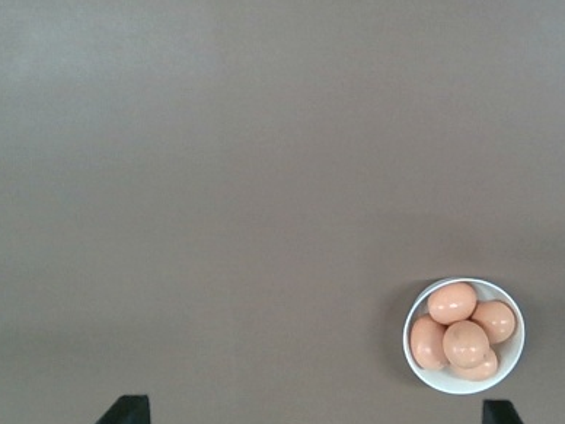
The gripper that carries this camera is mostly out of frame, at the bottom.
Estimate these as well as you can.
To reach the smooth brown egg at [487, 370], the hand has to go right.
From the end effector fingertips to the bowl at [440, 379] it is forty-one centimetres.
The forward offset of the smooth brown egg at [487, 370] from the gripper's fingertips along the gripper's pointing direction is thirty-six centimetres.
